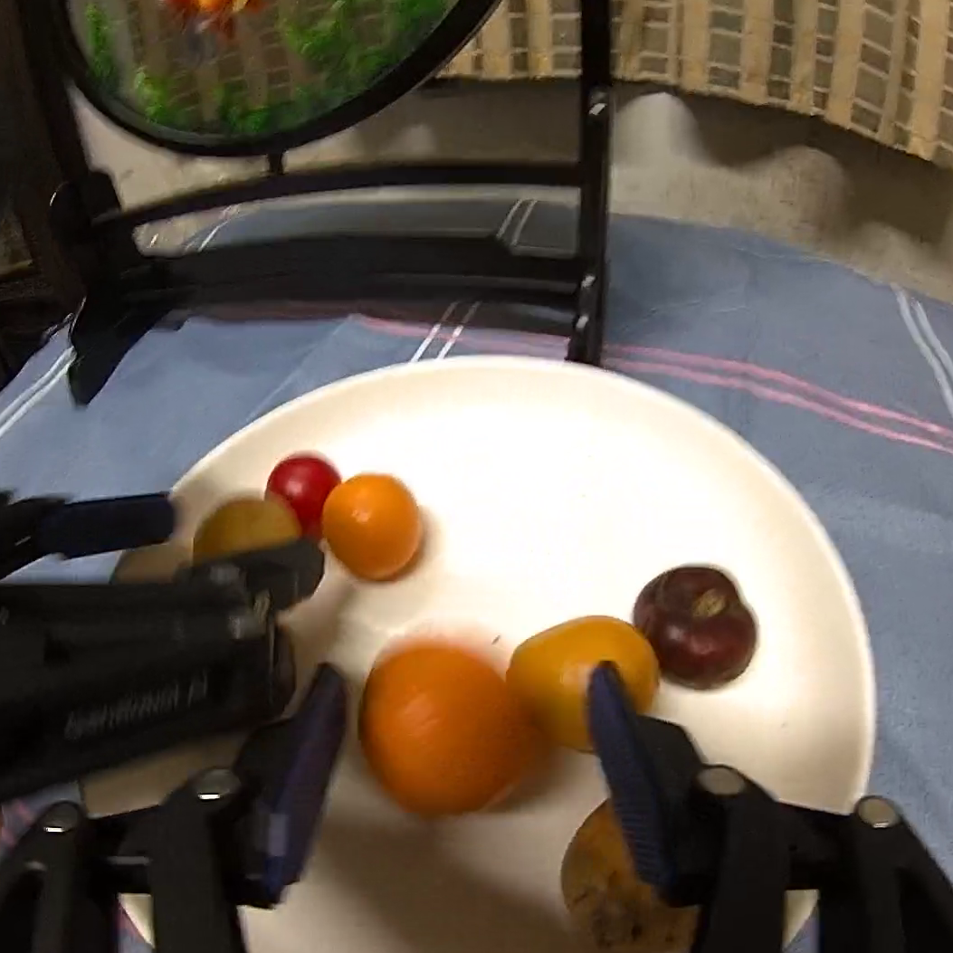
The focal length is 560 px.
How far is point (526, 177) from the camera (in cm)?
22.1
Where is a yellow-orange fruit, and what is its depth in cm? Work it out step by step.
Pixel: (572, 668)
Edges: (535, 711), (643, 636)
Apparent size = sqrt((643 - 535)^2 + (711 - 636)^2) = 131 px
True size ≈ 3.5 cm
Distance = focal length * true size / apparent size = 560 * 3.5 / 131 = 15.0 cm
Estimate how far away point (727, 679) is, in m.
0.153
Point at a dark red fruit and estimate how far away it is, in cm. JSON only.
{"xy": [697, 624], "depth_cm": 15.4}
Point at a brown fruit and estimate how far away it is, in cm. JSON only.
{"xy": [614, 893], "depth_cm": 10.4}
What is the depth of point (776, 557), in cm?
16.8
